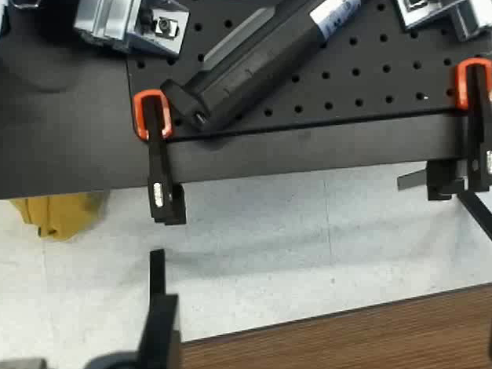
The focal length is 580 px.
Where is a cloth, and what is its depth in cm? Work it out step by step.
Position in the image: (62, 214)
Endpoints: (24, 220), (99, 214)
Size in the image = √((99 - 24)² + (220 - 214)²) = 75 px
Actual size ≈ 14.6 cm
Distance = focal length · actual size / size in the image = 580 · 14.6 / 75 = 112.9 cm
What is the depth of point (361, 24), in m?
0.479
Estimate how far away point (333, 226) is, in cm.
125.7
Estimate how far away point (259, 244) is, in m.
1.258
